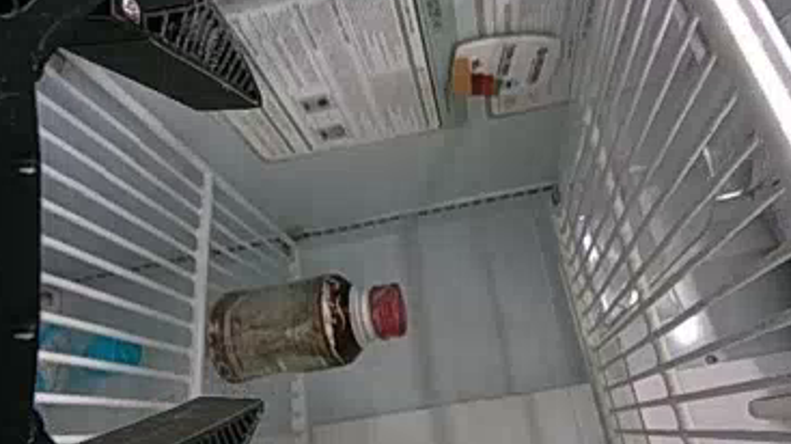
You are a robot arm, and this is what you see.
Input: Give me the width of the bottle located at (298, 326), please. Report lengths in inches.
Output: Probably around 2.2 inches.
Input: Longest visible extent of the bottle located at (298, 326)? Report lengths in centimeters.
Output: It's 12.9 centimeters long.
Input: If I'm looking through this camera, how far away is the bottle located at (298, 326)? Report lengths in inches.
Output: 11.7 inches.
